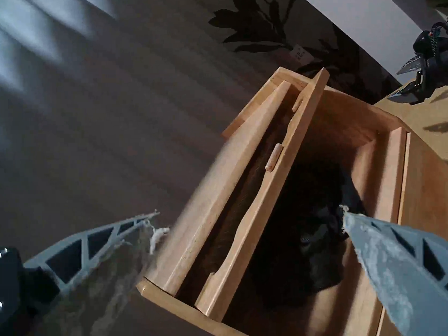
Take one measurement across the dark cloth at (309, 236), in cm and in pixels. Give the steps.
True size ≈ 25.4 cm
Endpoints: (283, 305), (337, 164)
Size in the image = √((337 - 283)² + (305 - 164)²) = 151 px
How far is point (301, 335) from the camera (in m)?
0.330
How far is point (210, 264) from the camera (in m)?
0.294
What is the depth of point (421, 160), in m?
0.417
